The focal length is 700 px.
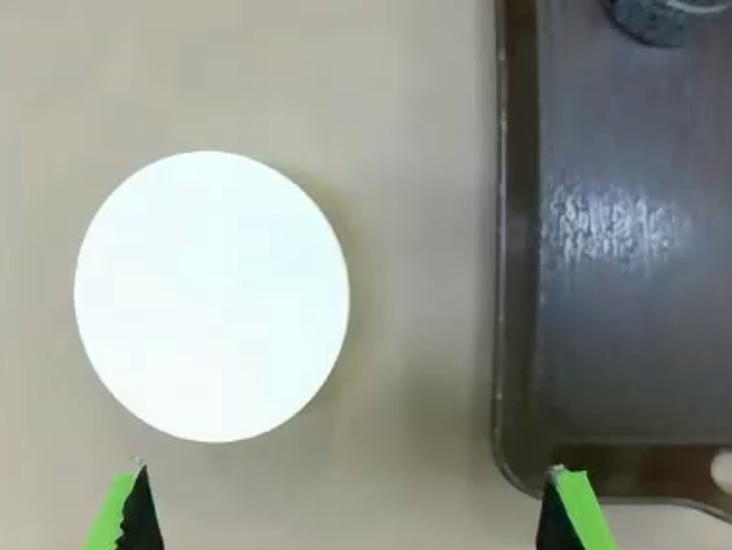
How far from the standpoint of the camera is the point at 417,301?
301 millimetres

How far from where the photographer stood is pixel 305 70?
301 mm

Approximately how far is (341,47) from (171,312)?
0.14 meters

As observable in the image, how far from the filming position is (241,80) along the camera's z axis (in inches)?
12.00

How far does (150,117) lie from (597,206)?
0.672 ft

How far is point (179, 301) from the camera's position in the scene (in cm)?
27.1

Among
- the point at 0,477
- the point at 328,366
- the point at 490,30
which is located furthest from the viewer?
the point at 0,477

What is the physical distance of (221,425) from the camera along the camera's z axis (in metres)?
0.27

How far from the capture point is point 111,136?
316mm

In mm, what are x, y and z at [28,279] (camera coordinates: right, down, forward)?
(-171, 2, 328)

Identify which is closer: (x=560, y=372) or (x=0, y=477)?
(x=560, y=372)

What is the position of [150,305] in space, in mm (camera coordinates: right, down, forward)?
(-86, 12, 271)

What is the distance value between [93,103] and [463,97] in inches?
6.88

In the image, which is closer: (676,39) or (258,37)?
(676,39)

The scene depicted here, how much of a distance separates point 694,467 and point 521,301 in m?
0.11

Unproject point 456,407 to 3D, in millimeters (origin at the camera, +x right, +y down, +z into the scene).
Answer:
(40, 58, 302)

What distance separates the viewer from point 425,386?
0.30m

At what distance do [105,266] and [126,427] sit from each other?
9.7 cm

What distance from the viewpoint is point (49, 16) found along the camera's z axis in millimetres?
316

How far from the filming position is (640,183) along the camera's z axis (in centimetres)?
28.2

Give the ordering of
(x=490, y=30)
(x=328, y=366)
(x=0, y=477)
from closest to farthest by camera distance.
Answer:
1. (x=328, y=366)
2. (x=490, y=30)
3. (x=0, y=477)

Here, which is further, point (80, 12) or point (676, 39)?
point (80, 12)

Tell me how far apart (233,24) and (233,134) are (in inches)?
2.04
